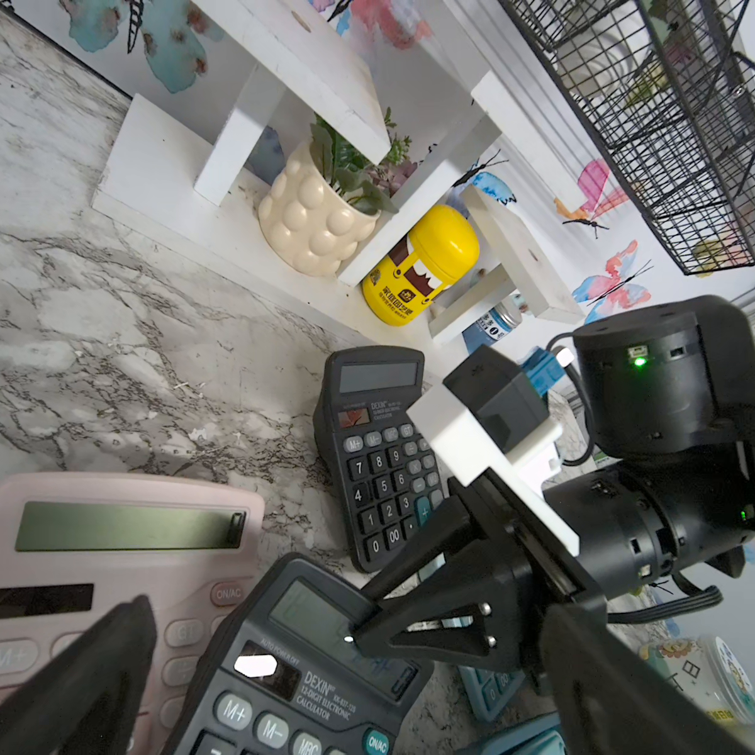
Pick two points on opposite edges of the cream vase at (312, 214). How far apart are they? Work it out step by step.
True size: about 7.7 cm
Edge pixels: (275, 250), (335, 192)
Size in pixels = sqrt((335 - 275)^2 + (250 - 192)^2) = 83 px
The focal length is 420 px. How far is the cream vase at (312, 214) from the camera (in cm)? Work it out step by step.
Distance = focal length * true size / size in pixels = 420 * 7.7 / 83 = 39.0 cm
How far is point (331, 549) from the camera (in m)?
0.302
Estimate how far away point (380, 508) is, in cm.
30.3
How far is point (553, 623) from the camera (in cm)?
9.1
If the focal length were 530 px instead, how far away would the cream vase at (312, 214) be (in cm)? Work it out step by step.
Distance = focal length * true size / size in pixels = 530 * 7.7 / 83 = 49.2 cm
